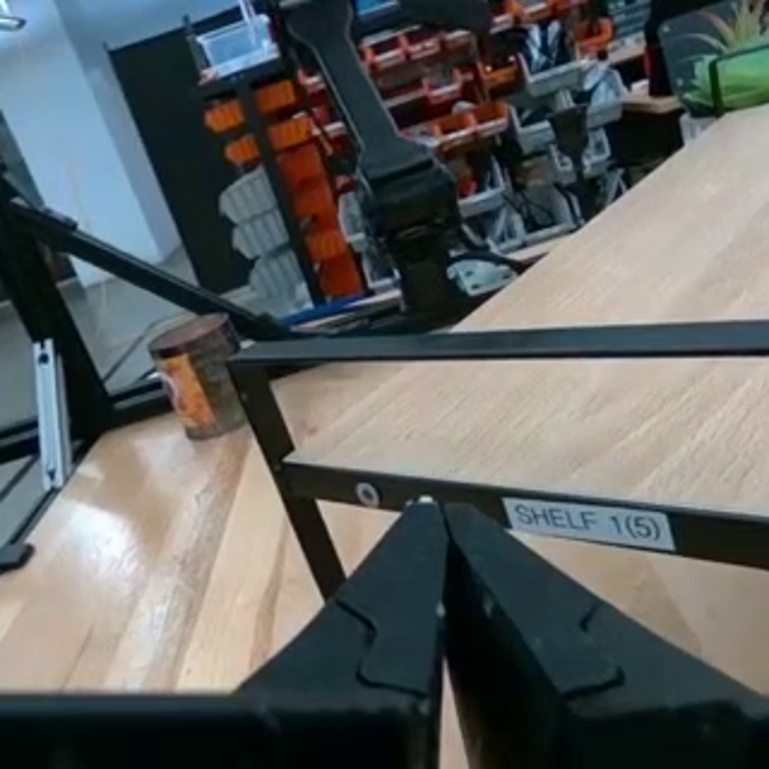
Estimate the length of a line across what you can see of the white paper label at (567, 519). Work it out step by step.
Actual size ~ 3.5 cm
Edge pixels: (509, 512), (671, 533)
Size in the image = sqrt((671 - 509)**2 + (533 - 512)**2) = 163 px
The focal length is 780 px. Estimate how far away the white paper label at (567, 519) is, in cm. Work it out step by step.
Depth = focal length * actual size / size in the image = 780 * 3.5 / 163 = 16.7 cm
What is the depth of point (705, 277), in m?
0.259
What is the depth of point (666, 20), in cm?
228.0
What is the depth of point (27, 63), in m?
5.072
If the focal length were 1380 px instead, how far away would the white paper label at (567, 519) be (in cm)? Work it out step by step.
Depth = focal length * actual size / size in the image = 1380 * 3.5 / 163 = 29.6 cm
